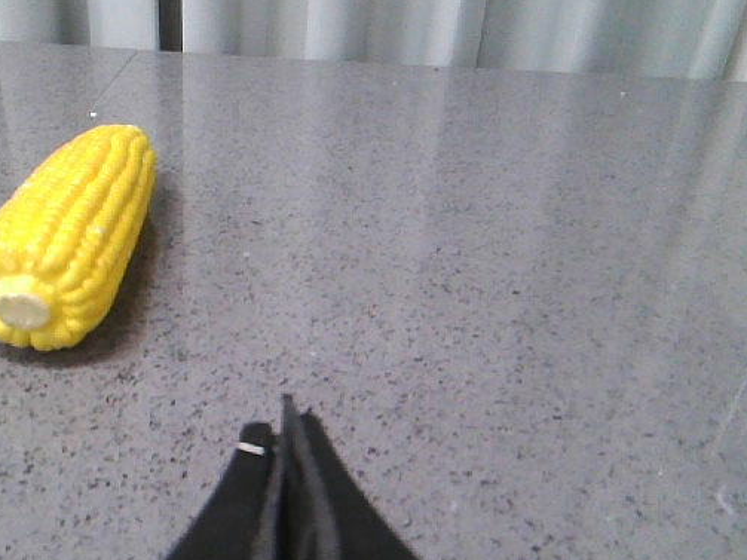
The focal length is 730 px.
### How far off is the corn from the hand's fingertips?
A: 145mm B: 278mm
A

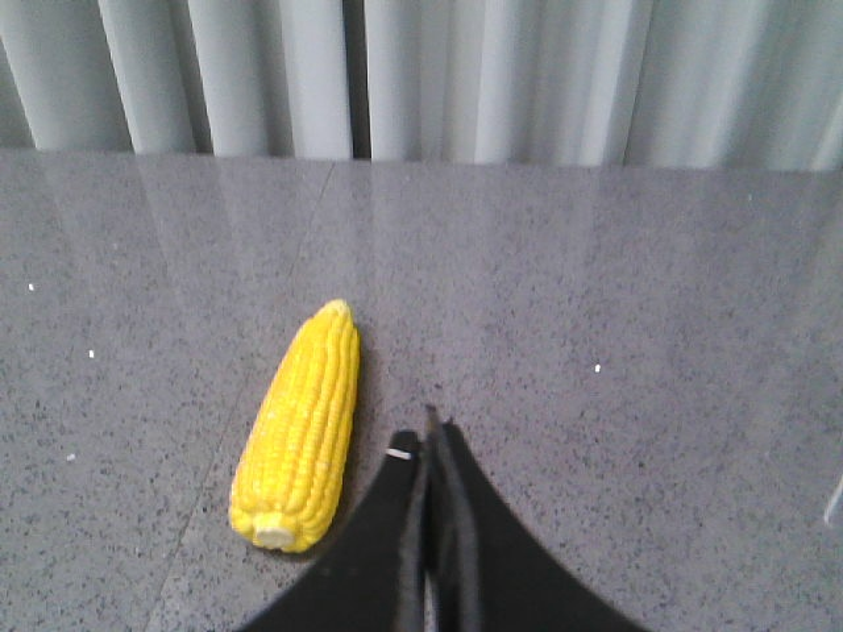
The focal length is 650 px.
### How far off is the corn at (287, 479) from the hand's fingertips?
A: 429mm B: 196mm C: 939mm D: 90mm
B

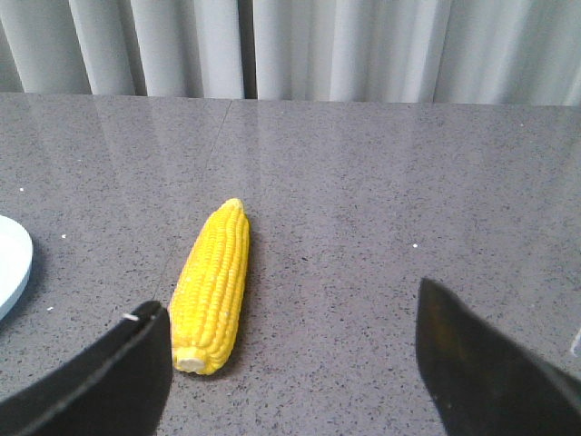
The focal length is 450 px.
### How far off is the corn from the hand's fingertips?
A: 382mm B: 203mm C: 108mm D: 57mm
B

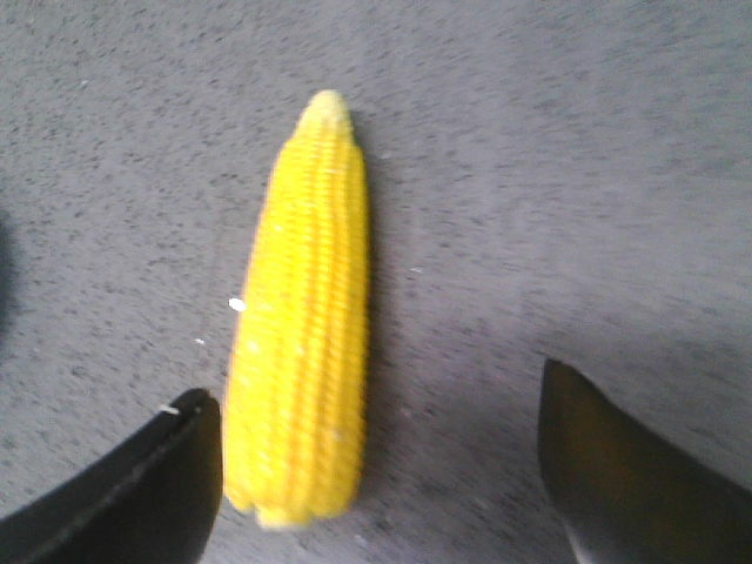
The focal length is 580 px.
### How far off is the corn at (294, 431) from the hand's fingertips?
A: 91mm B: 181mm
A

